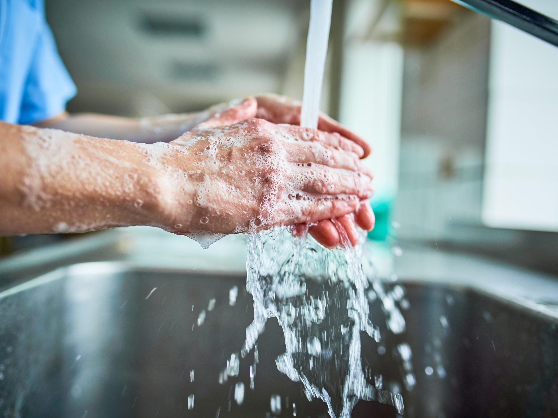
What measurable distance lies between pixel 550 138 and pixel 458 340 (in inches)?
23.4

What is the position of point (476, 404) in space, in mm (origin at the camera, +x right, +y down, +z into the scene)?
(247, 245, 459)

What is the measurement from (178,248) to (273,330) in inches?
13.9

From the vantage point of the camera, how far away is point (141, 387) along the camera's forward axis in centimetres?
51

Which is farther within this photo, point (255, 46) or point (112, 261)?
point (255, 46)

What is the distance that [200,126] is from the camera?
1.18 feet

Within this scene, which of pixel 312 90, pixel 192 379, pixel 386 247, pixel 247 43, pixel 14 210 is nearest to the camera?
pixel 14 210

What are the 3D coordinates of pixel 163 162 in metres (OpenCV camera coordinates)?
(-0.09, -0.04, 0.28)

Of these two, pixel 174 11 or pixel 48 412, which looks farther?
pixel 174 11

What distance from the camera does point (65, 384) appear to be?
0.48 meters

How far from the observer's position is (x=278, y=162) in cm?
33

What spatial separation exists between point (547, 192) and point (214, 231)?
86 centimetres

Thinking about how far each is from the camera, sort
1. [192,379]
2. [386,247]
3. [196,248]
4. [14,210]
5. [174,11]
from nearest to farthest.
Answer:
1. [14,210]
2. [192,379]
3. [196,248]
4. [386,247]
5. [174,11]

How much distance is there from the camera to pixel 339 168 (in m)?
0.38

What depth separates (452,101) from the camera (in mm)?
1014

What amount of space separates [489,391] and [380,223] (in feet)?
2.95

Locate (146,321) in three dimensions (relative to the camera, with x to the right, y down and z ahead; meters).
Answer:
(-0.20, 0.17, 0.54)

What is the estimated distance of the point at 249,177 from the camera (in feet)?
1.01

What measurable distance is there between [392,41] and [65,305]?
1511 millimetres

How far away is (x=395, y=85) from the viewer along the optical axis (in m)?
1.51

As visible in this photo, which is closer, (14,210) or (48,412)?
(14,210)

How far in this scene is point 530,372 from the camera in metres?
0.38

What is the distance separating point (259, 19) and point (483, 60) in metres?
2.00
